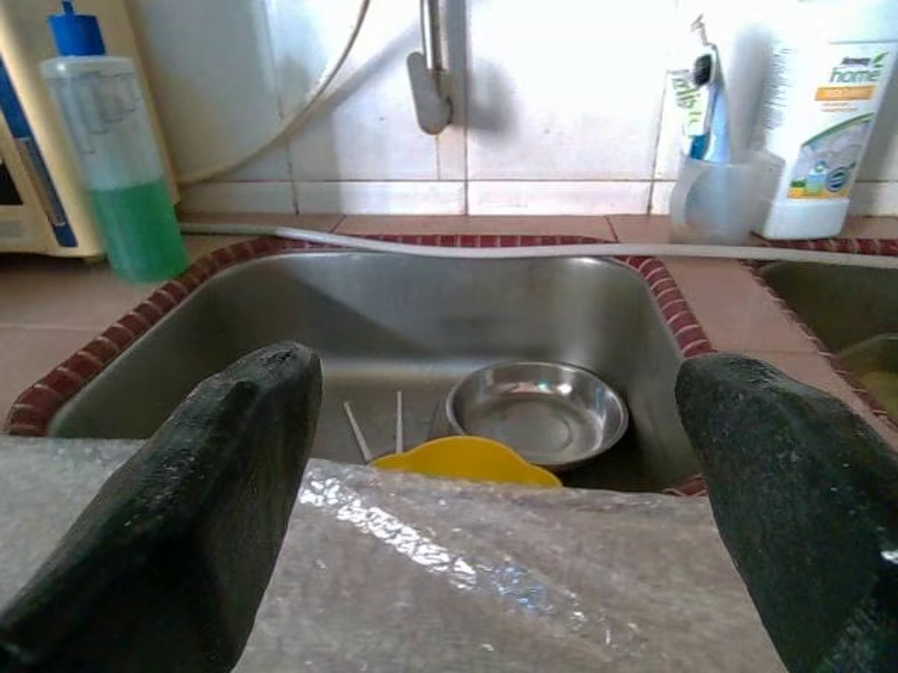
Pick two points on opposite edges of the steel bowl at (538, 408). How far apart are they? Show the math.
Physical size ~ 16.7 cm
Edge pixels: (461, 380), (619, 438)
Size in the image = sqrt((619 - 461)**2 + (438 - 380)**2) = 168 px
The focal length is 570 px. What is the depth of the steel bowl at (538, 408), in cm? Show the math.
Distance from the camera = focal length * physical size / size in the image = 570 * 16.7 / 168 = 56.7 cm
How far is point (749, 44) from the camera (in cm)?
51.9
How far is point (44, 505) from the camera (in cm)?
23.8
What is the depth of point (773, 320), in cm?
40.0
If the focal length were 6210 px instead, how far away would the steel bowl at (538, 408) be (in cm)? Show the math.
Distance from the camera = focal length * physical size / size in the image = 6210 * 16.7 / 168 = 617.3 cm
